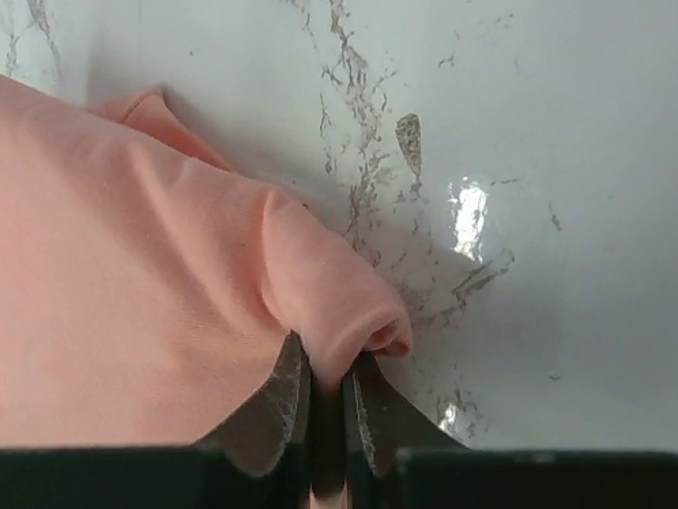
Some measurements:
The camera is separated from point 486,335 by 0.133 metres.
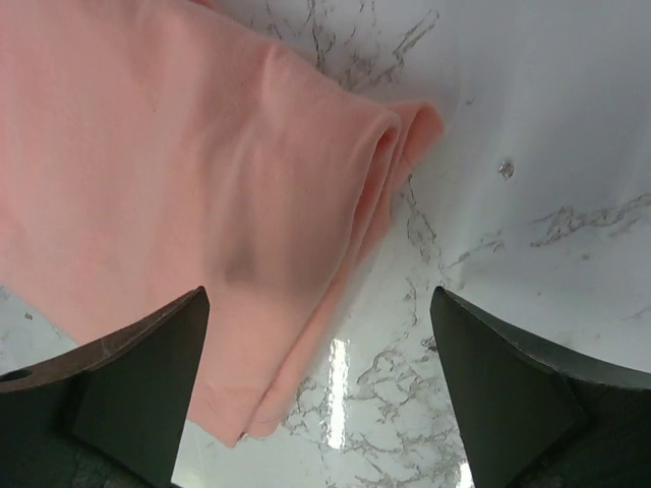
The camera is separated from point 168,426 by 0.112 metres.
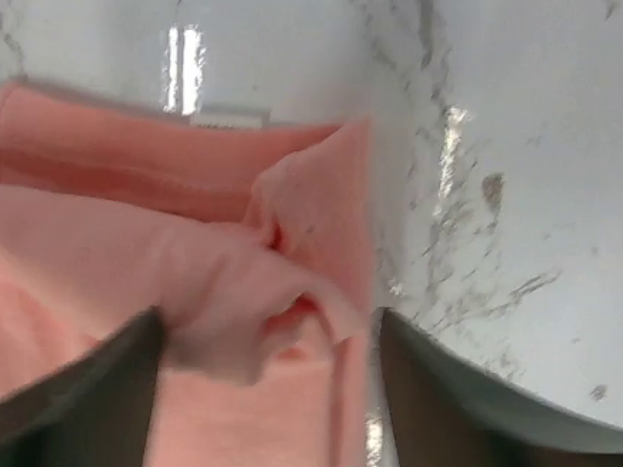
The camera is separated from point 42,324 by 0.190 metres.
